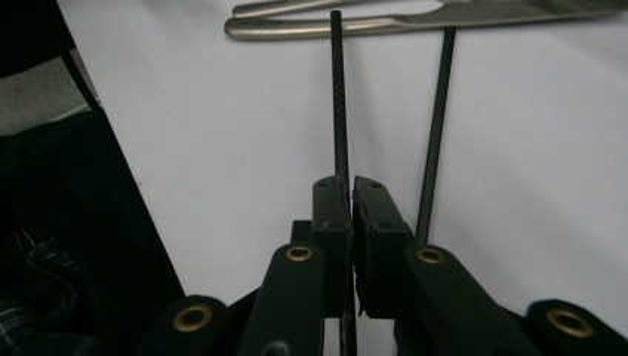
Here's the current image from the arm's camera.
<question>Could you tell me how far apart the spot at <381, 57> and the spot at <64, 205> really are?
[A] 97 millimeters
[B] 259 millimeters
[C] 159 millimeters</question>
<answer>B</answer>
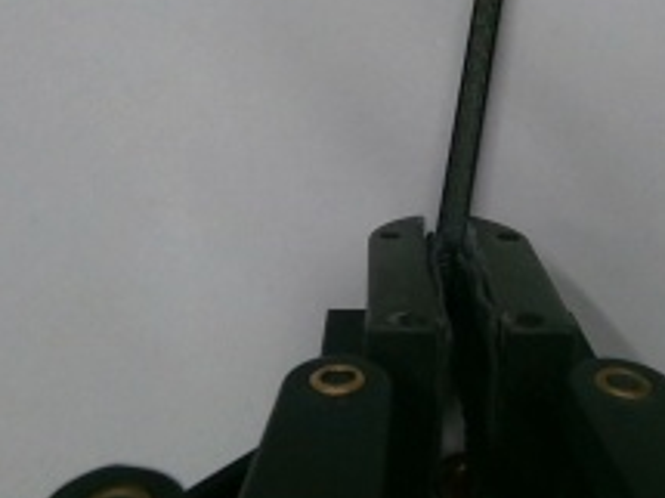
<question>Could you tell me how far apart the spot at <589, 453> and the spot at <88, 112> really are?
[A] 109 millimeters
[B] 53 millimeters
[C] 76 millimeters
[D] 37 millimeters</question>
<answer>A</answer>
